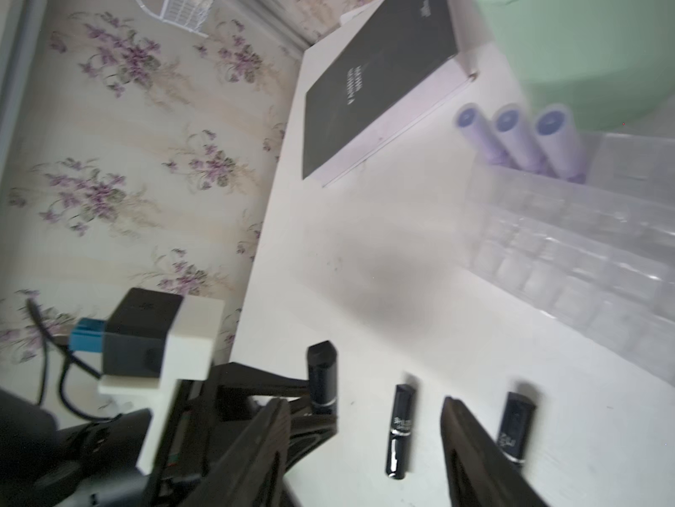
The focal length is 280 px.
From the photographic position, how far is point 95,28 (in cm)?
47.5

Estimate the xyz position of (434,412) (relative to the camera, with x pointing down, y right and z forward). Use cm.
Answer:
(13.7, 9.2, 25.8)

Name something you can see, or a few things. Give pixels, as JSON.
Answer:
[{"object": "clear organizer", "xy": [608, 271]}]

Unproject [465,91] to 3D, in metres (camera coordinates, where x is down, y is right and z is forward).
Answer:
(-0.161, 0.138, 0.293)

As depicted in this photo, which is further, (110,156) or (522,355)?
(110,156)

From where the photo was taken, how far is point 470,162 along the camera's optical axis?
27.4cm

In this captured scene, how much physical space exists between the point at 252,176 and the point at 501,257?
554 mm

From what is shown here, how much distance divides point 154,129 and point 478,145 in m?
0.57

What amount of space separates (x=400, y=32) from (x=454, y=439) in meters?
0.39

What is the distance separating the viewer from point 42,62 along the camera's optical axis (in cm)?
45.0

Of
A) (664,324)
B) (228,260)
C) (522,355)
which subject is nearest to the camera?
(664,324)

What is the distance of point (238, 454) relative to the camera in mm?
71

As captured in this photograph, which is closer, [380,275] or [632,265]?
[632,265]

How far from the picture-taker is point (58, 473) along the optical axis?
0.533ft

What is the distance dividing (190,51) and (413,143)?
0.48 meters

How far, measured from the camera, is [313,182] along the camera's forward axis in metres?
0.50

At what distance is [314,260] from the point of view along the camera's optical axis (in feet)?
1.49

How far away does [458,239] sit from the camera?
269mm
